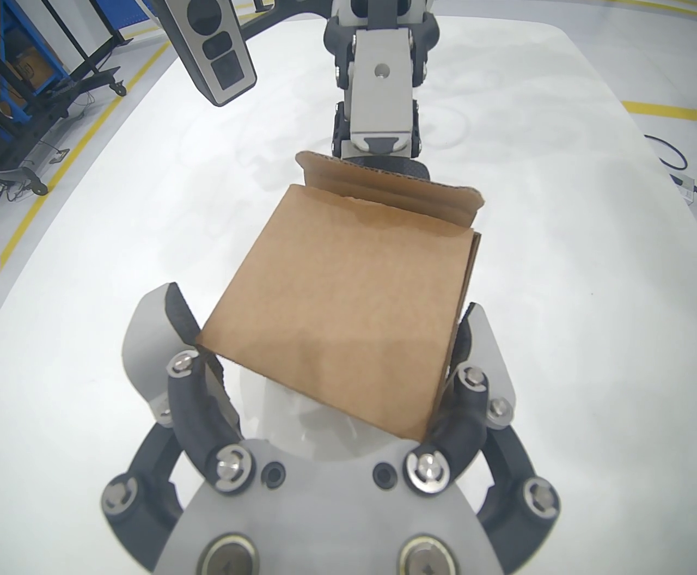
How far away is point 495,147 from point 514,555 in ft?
0.948

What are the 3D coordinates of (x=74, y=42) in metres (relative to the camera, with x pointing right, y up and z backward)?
(-2.164, 2.100, -1.845)

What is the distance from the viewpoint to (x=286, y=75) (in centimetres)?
32.2

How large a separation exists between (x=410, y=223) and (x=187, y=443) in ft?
0.333

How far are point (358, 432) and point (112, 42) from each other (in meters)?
4.112

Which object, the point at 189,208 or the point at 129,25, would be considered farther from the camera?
the point at 129,25

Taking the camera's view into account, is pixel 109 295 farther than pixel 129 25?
No

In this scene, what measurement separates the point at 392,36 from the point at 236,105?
0.275m

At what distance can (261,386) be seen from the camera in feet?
0.519

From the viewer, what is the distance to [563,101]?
260mm

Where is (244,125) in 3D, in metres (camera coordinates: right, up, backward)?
(-0.099, 0.186, -0.283)

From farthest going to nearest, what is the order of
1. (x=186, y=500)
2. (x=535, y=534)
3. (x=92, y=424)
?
1. (x=92, y=424)
2. (x=186, y=500)
3. (x=535, y=534)

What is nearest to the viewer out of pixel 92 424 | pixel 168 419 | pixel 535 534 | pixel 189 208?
pixel 535 534

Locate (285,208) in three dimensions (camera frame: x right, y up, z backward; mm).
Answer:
(-21, 37, -114)

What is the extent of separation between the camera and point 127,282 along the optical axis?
204 millimetres

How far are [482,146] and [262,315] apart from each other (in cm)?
26.3

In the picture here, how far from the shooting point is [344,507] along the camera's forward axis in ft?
0.172

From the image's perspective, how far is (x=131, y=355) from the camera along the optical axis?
3.21 inches

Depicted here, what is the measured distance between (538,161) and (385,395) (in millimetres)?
266

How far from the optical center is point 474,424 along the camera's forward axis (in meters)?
0.068

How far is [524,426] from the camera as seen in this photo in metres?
0.135

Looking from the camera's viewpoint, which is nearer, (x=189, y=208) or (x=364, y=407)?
(x=364, y=407)

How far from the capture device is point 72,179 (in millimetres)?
1386
